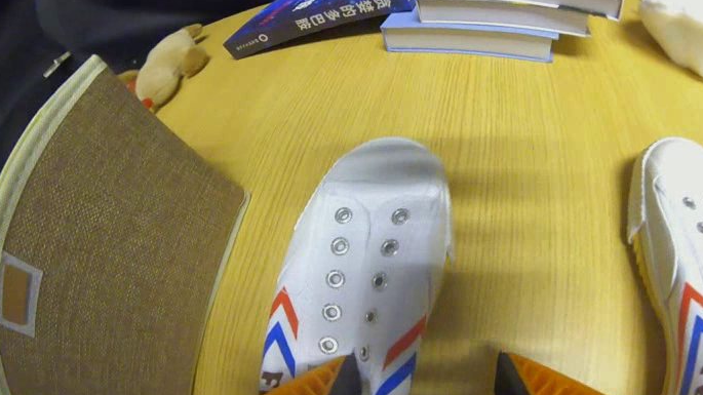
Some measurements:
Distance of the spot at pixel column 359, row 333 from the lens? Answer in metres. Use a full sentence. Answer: The spot at pixel column 359, row 333 is at a depth of 0.144 m.
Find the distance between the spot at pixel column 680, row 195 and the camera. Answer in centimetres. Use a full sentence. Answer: The estimated depth of the spot at pixel column 680, row 195 from the camera is 11.5 cm.
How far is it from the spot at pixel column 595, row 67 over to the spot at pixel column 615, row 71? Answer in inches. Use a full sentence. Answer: The estimated distance from the spot at pixel column 615, row 71 to the spot at pixel column 595, row 67 is 0.8 in.
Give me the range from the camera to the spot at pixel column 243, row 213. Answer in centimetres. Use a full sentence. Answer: The distance from the camera to the spot at pixel column 243, row 213 is 26.6 cm.
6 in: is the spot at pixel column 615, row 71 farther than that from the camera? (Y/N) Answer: Y.
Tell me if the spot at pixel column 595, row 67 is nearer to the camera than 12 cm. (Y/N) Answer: N.
